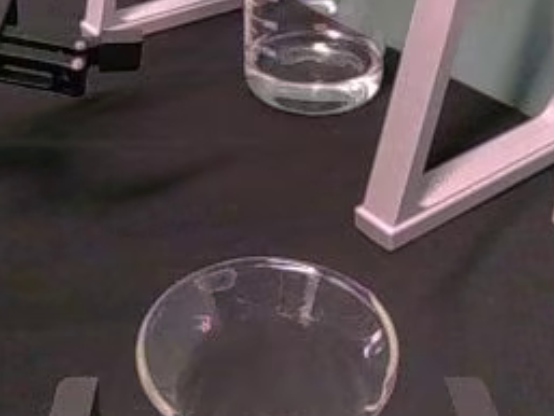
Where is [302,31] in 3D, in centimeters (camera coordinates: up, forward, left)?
(10.2, 48.2, -1.5)

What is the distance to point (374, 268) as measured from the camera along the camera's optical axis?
0.396 m

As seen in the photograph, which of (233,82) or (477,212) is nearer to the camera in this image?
(477,212)

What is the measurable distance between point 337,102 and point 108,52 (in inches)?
7.59

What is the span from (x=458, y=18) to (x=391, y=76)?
0.194 metres

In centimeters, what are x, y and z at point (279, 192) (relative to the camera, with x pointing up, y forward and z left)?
(0.8, 44.2, -0.1)

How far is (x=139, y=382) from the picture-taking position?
0.337 metres

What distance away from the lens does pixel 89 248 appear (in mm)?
402

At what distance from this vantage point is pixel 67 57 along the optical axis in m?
0.337

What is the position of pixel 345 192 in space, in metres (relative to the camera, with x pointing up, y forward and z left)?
(0.009, 0.443, -0.035)

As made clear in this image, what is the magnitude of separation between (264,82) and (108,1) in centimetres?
13.3

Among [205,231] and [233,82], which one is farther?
[233,82]

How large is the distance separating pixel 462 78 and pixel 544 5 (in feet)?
0.268

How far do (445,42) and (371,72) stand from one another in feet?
0.503

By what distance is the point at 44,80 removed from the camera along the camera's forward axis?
1.130 ft

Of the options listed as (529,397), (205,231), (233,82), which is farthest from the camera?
(233,82)

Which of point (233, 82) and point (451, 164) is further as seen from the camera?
point (233, 82)

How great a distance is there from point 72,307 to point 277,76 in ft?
0.660

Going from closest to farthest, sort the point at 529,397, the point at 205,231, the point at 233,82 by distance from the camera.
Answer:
the point at 529,397
the point at 205,231
the point at 233,82

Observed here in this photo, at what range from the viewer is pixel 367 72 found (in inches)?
20.20

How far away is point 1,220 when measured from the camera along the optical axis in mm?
417

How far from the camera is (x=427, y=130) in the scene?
385mm

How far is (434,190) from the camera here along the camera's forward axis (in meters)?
0.423
